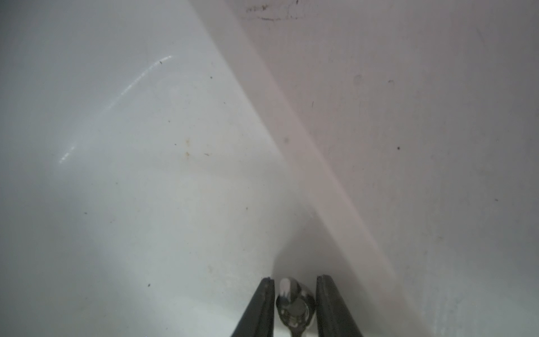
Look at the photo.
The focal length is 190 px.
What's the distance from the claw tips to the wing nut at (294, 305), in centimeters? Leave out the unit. 1.1
